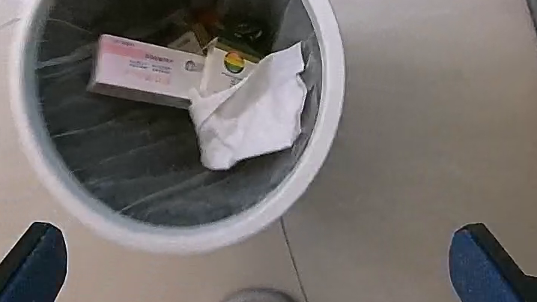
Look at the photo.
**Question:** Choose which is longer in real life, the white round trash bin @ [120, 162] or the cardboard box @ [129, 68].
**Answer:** white round trash bin

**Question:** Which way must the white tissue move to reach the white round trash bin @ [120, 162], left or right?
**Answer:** left

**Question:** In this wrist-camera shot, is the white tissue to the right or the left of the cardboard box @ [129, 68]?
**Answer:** right

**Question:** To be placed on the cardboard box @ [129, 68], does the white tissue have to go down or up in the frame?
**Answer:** up

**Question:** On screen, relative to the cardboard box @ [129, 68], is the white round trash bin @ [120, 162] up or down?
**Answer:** down

